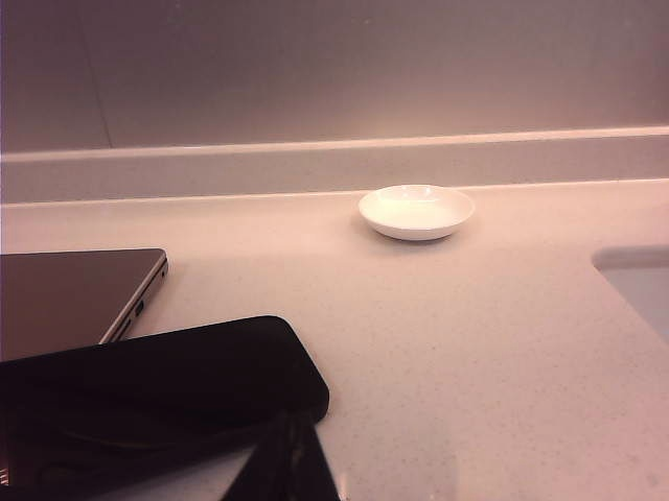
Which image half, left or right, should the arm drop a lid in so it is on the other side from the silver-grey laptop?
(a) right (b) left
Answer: (a) right
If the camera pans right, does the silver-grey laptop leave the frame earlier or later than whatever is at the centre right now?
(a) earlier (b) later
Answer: (a) earlier
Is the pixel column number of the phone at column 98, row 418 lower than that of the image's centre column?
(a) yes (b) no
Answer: (a) yes
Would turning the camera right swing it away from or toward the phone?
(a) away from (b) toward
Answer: (a) away from
